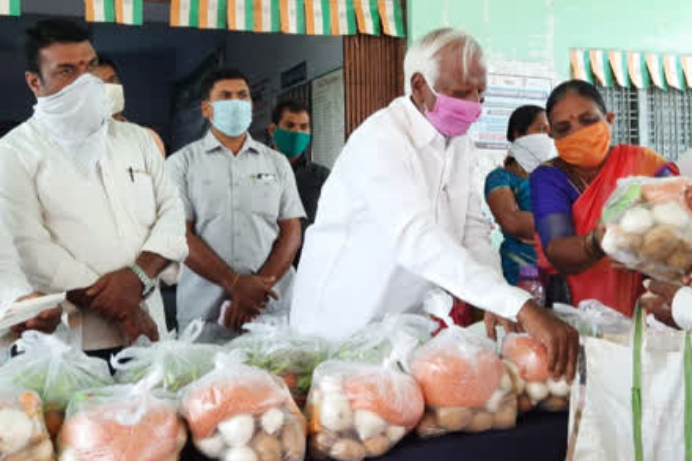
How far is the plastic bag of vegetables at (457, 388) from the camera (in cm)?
181.4
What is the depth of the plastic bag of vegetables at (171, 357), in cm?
169.2
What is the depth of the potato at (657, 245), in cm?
196.3
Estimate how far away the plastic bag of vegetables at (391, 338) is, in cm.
187.4
